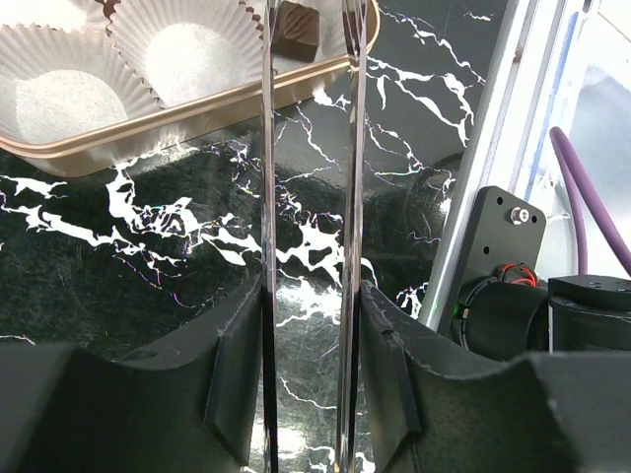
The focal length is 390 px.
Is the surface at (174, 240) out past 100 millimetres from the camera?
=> Yes.
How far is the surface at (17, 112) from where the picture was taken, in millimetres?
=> 183 millimetres.
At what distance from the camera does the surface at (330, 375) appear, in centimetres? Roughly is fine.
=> 25 centimetres.
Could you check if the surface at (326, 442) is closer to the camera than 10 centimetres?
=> No.
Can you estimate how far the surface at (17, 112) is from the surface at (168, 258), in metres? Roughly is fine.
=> 0.10 metres.
